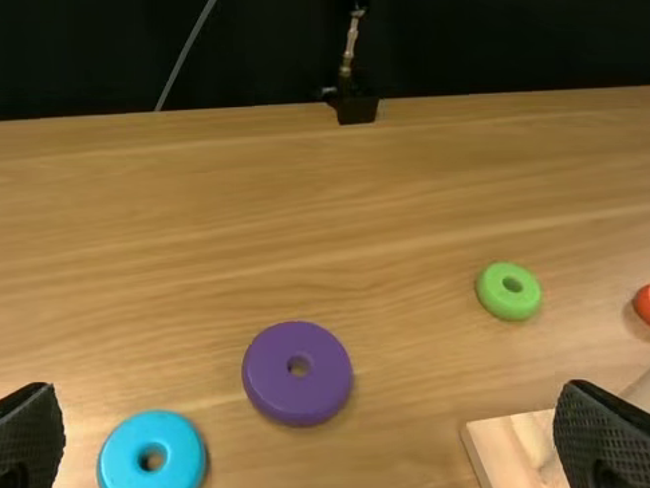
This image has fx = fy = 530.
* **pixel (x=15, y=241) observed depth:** 42.2 cm
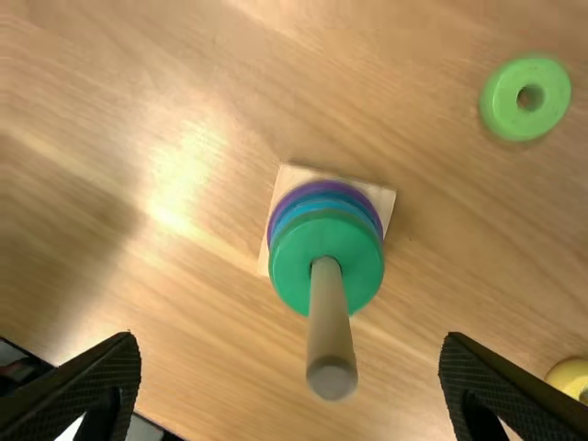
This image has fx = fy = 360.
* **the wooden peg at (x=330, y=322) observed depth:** 11.3 cm
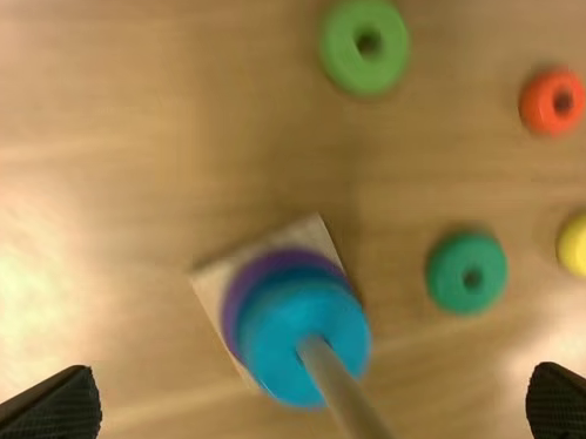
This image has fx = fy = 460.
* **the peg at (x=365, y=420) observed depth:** 15.0 cm
